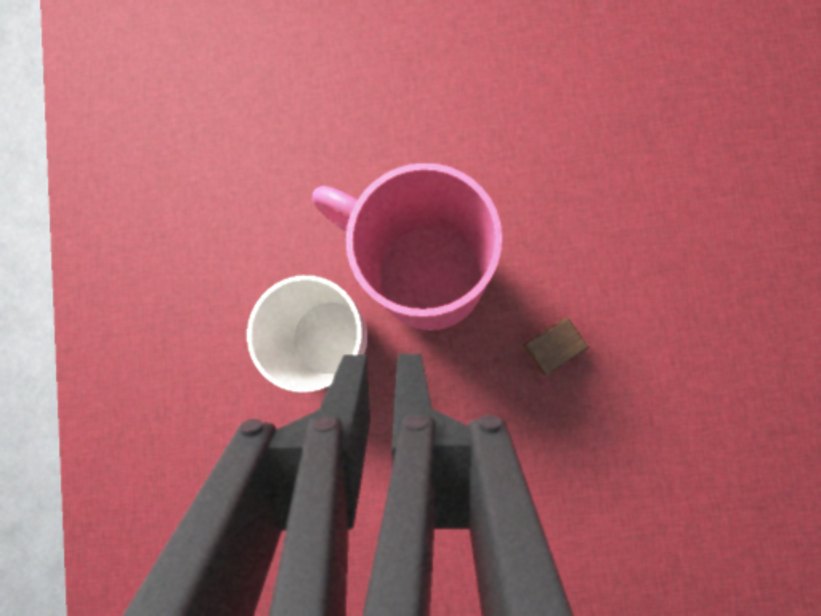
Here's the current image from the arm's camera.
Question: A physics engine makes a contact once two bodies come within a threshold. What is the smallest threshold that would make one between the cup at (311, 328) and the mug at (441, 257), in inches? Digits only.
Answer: 0.4

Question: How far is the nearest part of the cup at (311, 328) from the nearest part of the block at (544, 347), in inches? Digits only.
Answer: 3.9

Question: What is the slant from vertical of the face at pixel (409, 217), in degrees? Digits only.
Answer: 0

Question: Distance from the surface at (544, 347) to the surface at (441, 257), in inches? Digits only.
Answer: 3.5

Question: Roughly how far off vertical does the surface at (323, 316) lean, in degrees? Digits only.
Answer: 90

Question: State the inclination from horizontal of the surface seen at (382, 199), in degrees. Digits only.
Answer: 90

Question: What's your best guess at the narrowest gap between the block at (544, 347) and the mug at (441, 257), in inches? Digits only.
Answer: 1.5

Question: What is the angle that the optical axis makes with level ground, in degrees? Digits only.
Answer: 83

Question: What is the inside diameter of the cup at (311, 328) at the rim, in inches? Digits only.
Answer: 2.3

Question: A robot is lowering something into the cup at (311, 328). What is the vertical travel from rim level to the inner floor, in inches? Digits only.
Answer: 2.3

